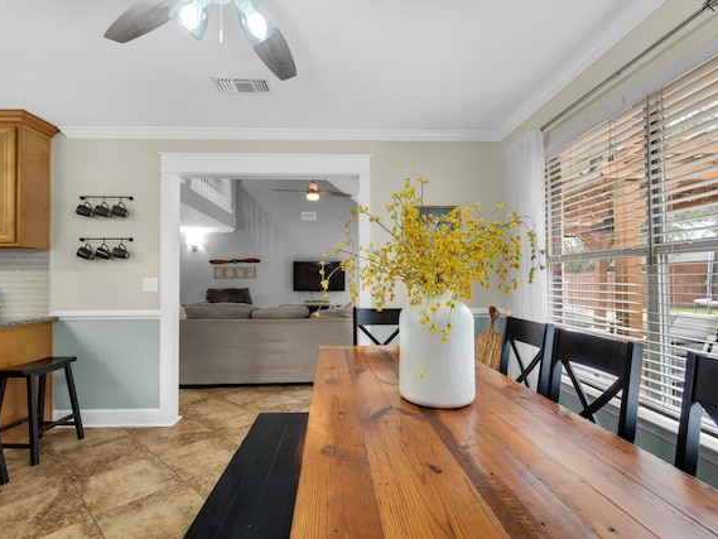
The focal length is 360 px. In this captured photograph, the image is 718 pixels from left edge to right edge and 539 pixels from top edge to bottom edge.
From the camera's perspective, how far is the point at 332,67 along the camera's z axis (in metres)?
2.10

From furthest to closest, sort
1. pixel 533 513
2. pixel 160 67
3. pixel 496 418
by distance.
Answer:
pixel 160 67 → pixel 496 418 → pixel 533 513

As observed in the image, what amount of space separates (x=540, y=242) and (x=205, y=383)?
11.0 ft

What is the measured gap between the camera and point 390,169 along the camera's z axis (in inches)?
121

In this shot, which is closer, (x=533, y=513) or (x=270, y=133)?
(x=533, y=513)

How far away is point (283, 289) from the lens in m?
7.97

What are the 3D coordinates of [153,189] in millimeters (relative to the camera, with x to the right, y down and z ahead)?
(-1686, -650, 2928)

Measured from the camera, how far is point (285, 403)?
130 inches

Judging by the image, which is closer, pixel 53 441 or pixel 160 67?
pixel 160 67

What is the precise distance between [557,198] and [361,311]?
144 cm

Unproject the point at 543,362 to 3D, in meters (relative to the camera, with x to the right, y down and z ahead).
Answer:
(0.74, 0.38, 1.49)

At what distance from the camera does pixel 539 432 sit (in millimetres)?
936

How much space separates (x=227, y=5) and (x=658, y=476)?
7.08 ft

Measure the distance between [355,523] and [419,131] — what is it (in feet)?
9.67

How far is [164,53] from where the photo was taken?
194 cm

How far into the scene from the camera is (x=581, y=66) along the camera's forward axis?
6.71 ft

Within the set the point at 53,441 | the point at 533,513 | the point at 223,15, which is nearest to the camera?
the point at 533,513

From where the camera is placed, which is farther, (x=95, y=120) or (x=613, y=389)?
(x=95, y=120)

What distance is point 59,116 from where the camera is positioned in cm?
266

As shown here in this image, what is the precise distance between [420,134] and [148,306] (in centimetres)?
265

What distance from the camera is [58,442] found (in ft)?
8.38

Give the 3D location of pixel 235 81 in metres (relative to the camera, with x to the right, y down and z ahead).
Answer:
(-0.77, -1.16, 2.23)

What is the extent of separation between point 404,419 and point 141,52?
224 centimetres
